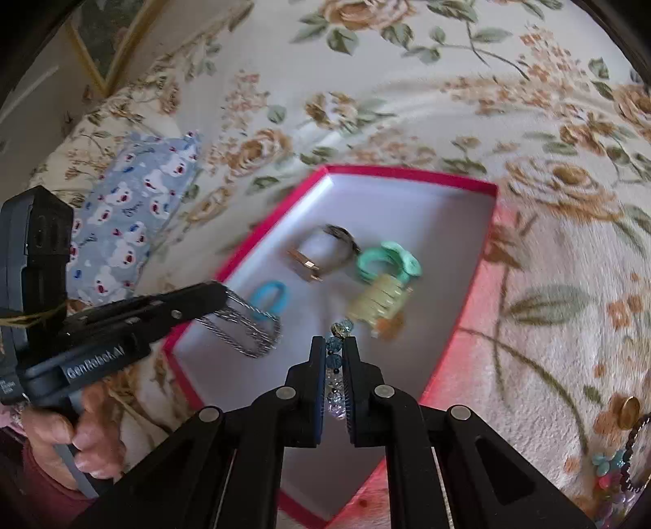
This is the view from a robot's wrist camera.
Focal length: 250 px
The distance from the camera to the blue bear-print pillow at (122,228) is 434 mm.
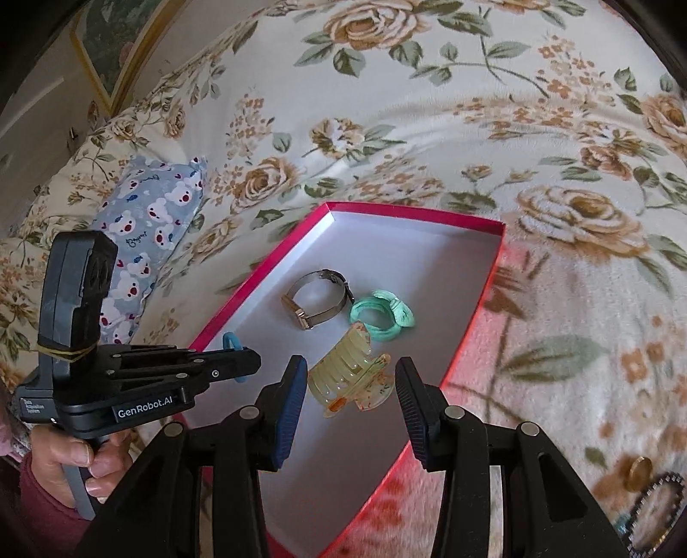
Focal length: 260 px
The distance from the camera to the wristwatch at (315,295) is 253 mm.
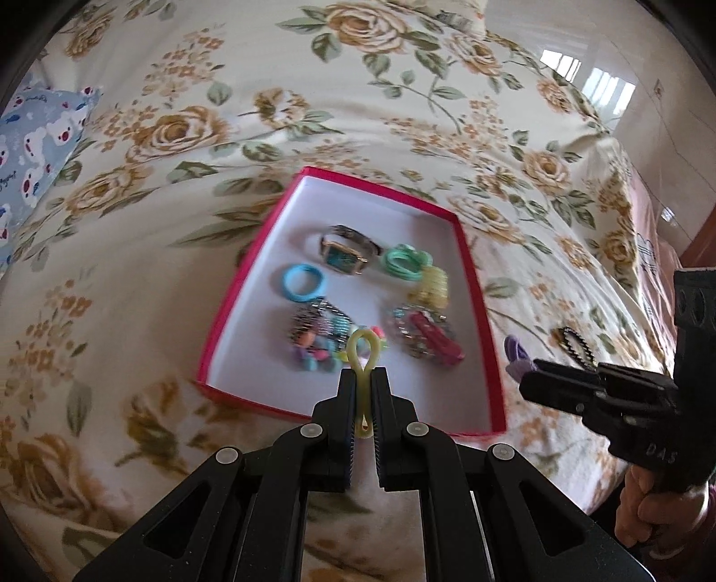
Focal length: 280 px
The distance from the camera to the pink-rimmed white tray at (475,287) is 274 mm.
